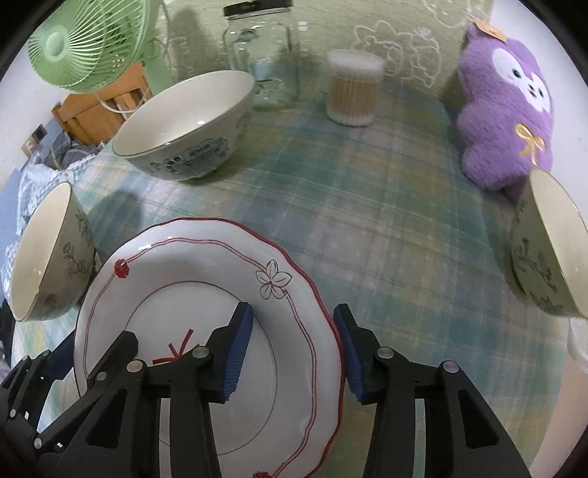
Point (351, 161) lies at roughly 18.1 cm from the camera.
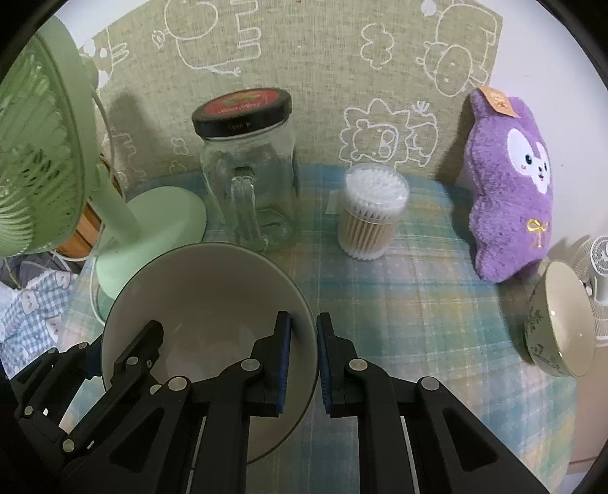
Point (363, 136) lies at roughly 24.7 cm from the camera.
